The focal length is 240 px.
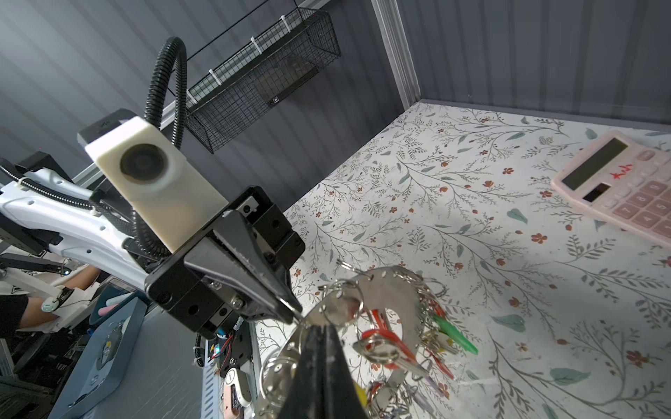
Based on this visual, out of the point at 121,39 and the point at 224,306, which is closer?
the point at 224,306

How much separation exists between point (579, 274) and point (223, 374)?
1.864ft

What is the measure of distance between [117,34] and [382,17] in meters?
0.654

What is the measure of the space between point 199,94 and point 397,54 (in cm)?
58.5

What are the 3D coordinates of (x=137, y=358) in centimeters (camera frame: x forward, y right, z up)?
(62.3, -49.2, -38.4)

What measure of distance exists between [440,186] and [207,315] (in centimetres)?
46.6

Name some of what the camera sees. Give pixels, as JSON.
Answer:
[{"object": "keyring", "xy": [394, 290]}]

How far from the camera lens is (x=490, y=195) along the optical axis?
41.5 cm

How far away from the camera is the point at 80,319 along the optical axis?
99.8 cm

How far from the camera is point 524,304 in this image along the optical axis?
0.966ft

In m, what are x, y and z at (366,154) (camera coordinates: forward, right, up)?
(0.710, 0.129, 0.142)

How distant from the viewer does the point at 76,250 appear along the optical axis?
362 millimetres

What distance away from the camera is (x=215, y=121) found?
0.601 metres

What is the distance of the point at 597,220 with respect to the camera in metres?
0.312

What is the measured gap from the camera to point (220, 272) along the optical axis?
0.135 meters

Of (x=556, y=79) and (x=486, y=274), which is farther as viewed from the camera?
(x=556, y=79)

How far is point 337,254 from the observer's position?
20.02 inches
